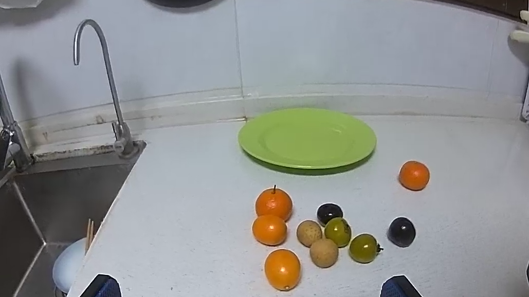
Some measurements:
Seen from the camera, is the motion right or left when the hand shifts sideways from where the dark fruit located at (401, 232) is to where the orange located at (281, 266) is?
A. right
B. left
B
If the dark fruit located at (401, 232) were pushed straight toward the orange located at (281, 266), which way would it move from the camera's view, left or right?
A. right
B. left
B
